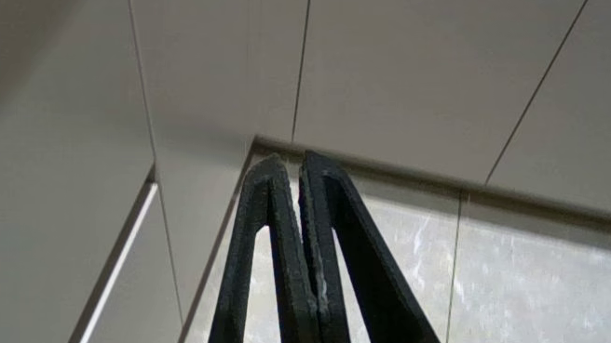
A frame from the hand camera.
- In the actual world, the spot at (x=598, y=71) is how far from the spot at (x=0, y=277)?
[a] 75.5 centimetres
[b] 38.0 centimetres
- [a]
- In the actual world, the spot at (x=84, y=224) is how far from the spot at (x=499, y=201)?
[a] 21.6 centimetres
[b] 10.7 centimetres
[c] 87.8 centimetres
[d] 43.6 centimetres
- [c]
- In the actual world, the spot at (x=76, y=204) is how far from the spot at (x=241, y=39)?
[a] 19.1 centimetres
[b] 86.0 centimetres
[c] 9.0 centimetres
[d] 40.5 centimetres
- [d]
